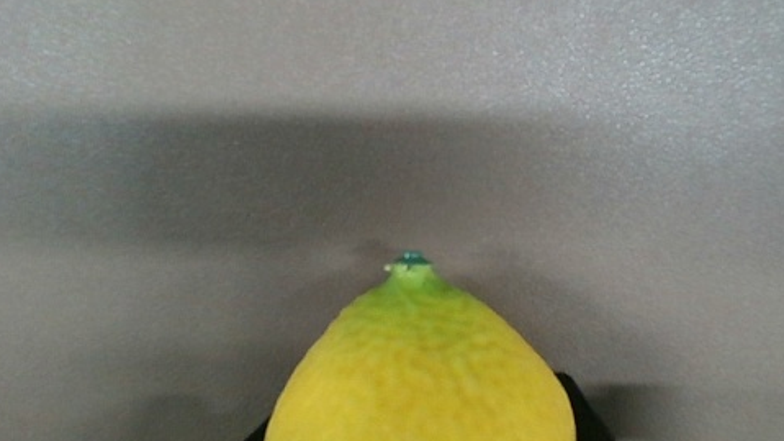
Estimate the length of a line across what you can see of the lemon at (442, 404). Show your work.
Physical span ≈ 5.3 cm
Edges: (277, 404), (568, 404)
Span in pixels = 568 − 277 = 291 px
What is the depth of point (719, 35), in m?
0.140
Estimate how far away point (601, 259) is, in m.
0.145
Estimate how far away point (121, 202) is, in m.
0.143
